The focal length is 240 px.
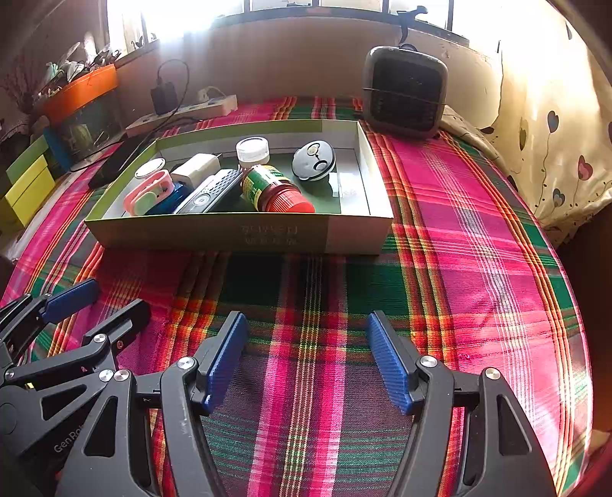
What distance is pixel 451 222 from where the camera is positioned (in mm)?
174

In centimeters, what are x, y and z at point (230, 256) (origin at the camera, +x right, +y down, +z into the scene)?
(-5.0, 0.0, 15.3)

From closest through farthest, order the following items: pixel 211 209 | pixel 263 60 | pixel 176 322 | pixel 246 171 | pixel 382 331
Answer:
pixel 382 331 < pixel 176 322 < pixel 211 209 < pixel 246 171 < pixel 263 60

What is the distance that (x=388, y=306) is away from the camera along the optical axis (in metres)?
0.129

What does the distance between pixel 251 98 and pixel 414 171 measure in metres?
0.401

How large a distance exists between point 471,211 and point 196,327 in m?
0.249

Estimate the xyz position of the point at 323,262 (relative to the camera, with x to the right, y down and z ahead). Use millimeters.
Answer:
(12, 3, 150)

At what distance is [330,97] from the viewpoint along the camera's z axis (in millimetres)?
408

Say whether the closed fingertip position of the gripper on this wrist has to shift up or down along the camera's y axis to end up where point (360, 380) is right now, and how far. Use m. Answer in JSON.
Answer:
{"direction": "down", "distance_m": 0.026}

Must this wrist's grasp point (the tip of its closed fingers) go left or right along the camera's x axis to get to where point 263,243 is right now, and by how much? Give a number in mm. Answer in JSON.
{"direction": "left", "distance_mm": 27}

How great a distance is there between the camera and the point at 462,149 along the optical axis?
28.4 centimetres

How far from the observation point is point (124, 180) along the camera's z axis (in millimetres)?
181

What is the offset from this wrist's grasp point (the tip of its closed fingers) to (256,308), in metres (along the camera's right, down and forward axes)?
(-0.028, -0.007, 0.001)

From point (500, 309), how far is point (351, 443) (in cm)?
13.2

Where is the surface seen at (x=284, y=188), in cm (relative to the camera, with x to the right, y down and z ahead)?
(-1.3, -4.4, 14.7)

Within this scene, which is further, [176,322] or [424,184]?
[424,184]

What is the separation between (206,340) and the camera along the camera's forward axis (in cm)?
8.8

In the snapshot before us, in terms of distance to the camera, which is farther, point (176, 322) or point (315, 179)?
point (315, 179)

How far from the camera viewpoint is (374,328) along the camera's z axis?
104 millimetres

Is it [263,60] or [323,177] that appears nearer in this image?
[323,177]

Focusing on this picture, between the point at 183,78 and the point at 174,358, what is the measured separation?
578 mm

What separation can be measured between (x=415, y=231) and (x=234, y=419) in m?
0.174

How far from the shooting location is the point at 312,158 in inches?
7.55

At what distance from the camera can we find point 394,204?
18.5cm

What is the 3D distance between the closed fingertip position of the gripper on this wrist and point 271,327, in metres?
0.020

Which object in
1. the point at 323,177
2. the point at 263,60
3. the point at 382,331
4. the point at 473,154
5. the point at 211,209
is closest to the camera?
the point at 382,331

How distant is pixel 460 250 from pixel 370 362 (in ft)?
0.375
